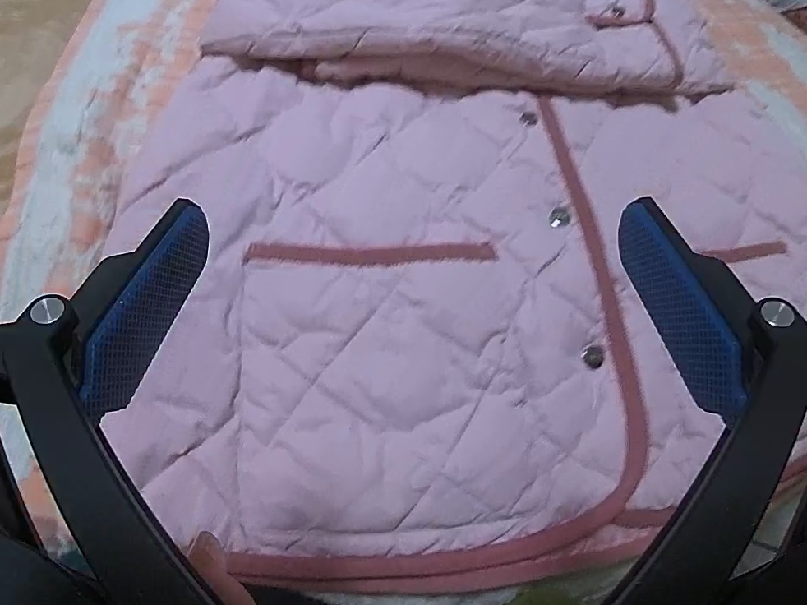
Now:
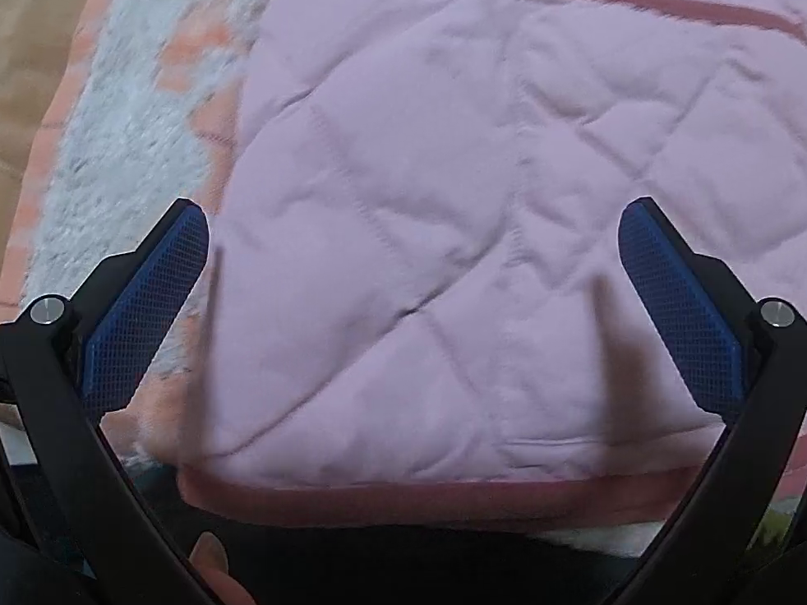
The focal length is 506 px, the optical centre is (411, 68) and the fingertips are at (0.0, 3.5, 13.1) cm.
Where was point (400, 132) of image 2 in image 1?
[165, 360]
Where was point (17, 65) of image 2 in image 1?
out of view
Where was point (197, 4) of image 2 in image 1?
[57, 265]
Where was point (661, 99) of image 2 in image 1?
[331, 331]
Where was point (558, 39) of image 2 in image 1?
[262, 296]
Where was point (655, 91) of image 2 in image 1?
[326, 326]
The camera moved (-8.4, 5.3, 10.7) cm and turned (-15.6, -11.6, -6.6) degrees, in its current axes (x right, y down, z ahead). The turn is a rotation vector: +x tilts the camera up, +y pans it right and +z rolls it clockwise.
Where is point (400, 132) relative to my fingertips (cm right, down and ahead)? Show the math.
Same point in image 1: (165, 360)
Lens distortion: too large to triangulate
Estimated depth: about 13.6 cm
Right of the camera = (x - centre x) * depth / focal length = (400 - 411) * 13.6 / 506 = -0.3 cm
Down from the camera = (y - centre y) * depth / focal length = (132 - 68) * 13.6 / 506 = 1.7 cm
Offset = (right, down, depth) - fingertips = (-0.3, 1.7, 13.6) - (0.0, 3.5, 13.1) = (-0.3, -1.8, 0.5) cm
Between the fingers? maybe
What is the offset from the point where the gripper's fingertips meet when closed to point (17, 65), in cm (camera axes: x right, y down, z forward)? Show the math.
Same point in image 1: out of view, so can't triangulate
Estimated depth: about 18.2 cm
Right of the camera: about -18.2 cm
Down from the camera: about -0.1 cm
Offset = (right, down, depth) - fingertips = (-18.2, -0.1, 18.2) - (0.0, 3.5, 13.1) = (-18.2, -3.6, 5.1) cm
Between the fingers? no
